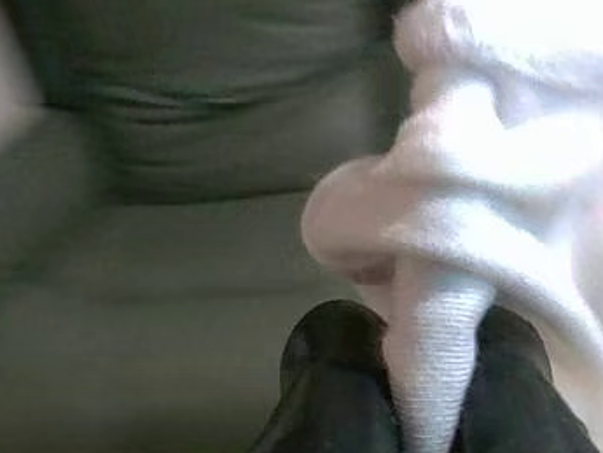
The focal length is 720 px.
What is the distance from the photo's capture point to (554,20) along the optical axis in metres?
0.084

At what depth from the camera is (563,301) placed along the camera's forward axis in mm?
80

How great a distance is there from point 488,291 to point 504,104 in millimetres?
23

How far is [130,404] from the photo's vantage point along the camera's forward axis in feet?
2.743

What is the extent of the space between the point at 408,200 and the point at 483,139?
0.035ft

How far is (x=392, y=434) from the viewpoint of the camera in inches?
2.51

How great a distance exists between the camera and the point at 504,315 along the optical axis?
0.252 ft

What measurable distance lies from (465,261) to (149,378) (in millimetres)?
813

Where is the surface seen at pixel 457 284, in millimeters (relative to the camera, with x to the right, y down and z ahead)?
(15, 6, 69)

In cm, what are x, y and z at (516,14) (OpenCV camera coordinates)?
(2.5, -2.4, 8.2)

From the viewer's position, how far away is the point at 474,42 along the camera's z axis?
7.9cm

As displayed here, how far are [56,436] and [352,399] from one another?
0.905 meters

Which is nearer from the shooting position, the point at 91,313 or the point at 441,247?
the point at 441,247

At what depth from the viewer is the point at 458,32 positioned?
0.079 m

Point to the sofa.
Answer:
(138, 140)

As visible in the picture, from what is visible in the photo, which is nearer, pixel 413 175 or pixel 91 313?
pixel 413 175

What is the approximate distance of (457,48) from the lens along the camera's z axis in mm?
79

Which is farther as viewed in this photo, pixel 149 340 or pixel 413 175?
pixel 149 340
